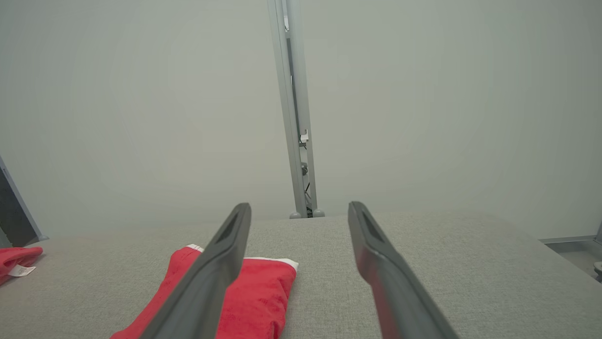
<question>Compute the depth of the point at <401, 83> in camera coordinates. Reply in plain English.</question>
<answer>Depth: 25.6 inches.</answer>
<question>Compute the depth of the point at <252, 72> in camera coordinates. Reply in plain English.</question>
<answer>Depth: 26.1 inches.</answer>
<question>Compute the depth of the point at <203, 142> in camera coordinates. Reply in plain English.</question>
<answer>Depth: 28.3 inches.</answer>
<question>Compute the depth of the point at <239, 306> in camera coordinates. Reply in plain English.</question>
<answer>Depth: 8.4 inches.</answer>
<question>Compute the depth of the point at <407, 227> in camera coordinates. Reply in plain English.</question>
<answer>Depth: 15.8 inches.</answer>
<question>Compute the depth of the point at <247, 48> in camera coordinates. Reply in plain English.</question>
<answer>Depth: 25.4 inches.</answer>
<question>What distance is there between the point at <401, 83> and the point at <252, 72>? Reply in plain English.</question>
<answer>Looks like 15.4 inches.</answer>
